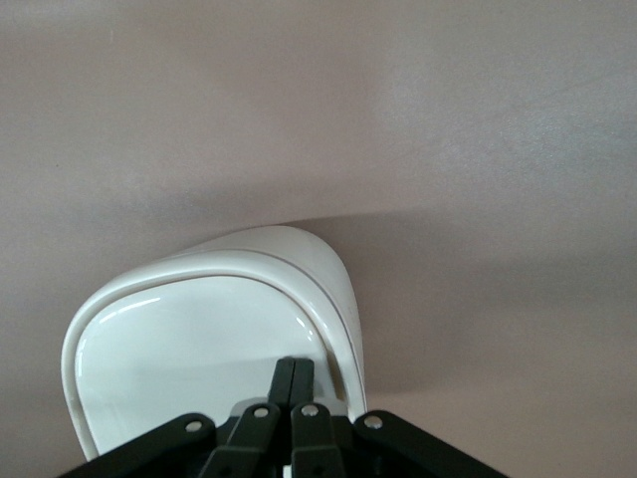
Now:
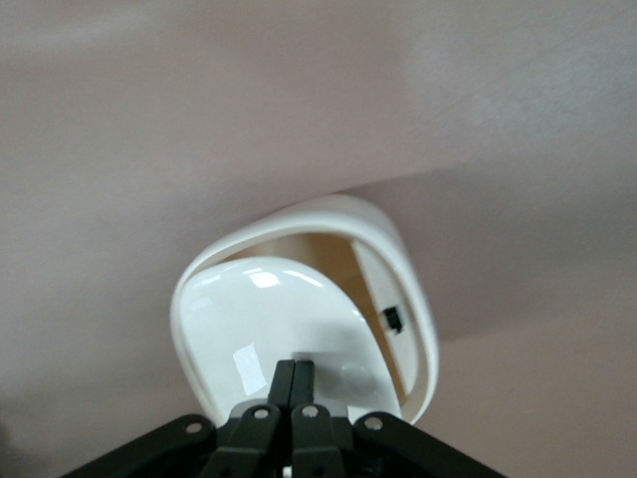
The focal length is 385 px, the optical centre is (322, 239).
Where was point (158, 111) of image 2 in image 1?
[105, 109]
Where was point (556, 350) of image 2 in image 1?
[501, 415]
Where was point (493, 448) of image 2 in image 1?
out of view
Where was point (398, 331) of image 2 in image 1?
hidden
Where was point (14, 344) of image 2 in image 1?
out of view
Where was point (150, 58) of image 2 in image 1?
[102, 51]
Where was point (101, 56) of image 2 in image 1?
[46, 40]
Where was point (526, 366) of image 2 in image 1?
[467, 430]
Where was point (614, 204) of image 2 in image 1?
[573, 272]
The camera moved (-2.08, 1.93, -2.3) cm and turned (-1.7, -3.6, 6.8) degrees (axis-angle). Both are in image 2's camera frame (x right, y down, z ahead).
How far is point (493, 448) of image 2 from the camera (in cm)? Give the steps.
In image 1: out of view, so can't triangulate
Depth ~ 34.0 cm
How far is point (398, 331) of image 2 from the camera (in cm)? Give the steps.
In image 1: hidden, so can't triangulate
Depth ~ 19.0 cm
